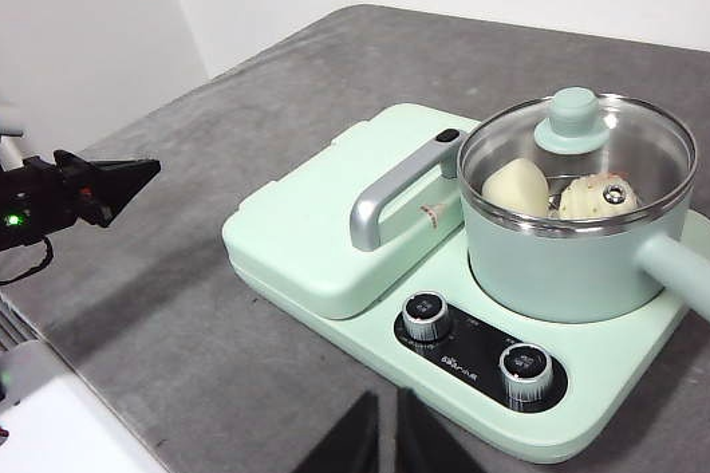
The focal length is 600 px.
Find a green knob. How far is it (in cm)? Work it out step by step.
Location: (575, 114)
Opposite edges: (572, 87), (572, 154)
Apparent size = 154 − 87 = 67 px
Real size ≈ 4.4 cm
Distance = focal length × real size ÷ apparent size = 600 × 4.4 ÷ 67 = 39.4 cm
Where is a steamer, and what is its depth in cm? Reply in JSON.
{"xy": [575, 260], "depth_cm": 38.3}
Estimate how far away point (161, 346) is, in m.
0.560
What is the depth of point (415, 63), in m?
0.902
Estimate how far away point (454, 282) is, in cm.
47.4
